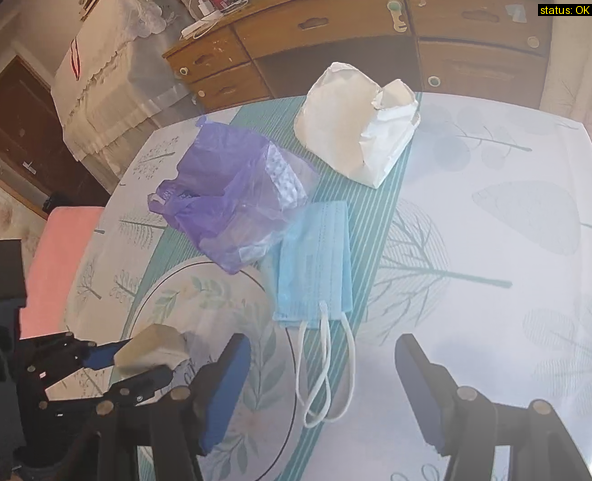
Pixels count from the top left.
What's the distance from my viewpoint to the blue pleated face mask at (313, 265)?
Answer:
17 centimetres.
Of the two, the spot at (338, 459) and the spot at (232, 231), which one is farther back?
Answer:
The spot at (232, 231).
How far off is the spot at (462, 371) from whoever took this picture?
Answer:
12 centimetres.
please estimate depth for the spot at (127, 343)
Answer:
17 centimetres.
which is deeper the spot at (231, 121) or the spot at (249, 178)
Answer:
The spot at (231, 121).
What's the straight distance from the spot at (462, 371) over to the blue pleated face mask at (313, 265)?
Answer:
11 centimetres.
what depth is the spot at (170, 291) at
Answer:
23 centimetres.
